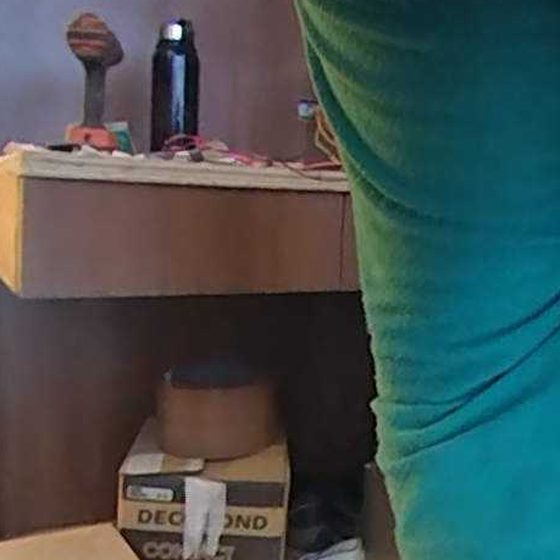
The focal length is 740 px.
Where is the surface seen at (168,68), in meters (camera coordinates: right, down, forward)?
(-0.183, -0.348, 1.243)

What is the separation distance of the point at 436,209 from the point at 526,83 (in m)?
0.048

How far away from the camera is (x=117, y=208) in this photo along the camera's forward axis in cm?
91.7

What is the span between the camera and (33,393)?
1.361m

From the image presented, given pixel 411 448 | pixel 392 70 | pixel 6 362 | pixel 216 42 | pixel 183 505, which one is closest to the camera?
pixel 392 70

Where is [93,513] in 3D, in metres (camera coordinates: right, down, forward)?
(-0.390, 0.487, 1.561)

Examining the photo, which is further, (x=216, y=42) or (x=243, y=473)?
(x=216, y=42)

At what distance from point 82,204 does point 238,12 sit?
755 millimetres

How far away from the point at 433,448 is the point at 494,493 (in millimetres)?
27

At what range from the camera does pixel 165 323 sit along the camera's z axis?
161.0cm

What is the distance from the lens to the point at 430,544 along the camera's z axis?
0.275 m

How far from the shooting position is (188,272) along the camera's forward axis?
3.183ft

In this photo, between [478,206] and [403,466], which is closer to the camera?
[478,206]

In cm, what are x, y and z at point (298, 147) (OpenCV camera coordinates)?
(4.1, -29.4, 165.2)

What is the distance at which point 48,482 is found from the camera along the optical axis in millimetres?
1459

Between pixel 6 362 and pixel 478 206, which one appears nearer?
pixel 478 206

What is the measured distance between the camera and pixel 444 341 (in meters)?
0.271

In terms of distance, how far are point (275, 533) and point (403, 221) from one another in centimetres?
103.0

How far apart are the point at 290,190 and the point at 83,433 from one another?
0.769m

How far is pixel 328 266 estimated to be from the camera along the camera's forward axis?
107.5cm

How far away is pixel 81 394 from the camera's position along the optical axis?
1475 mm

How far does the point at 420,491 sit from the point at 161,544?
0.986 m

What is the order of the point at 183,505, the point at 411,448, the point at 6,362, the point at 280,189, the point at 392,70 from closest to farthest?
the point at 392,70
the point at 411,448
the point at 280,189
the point at 183,505
the point at 6,362
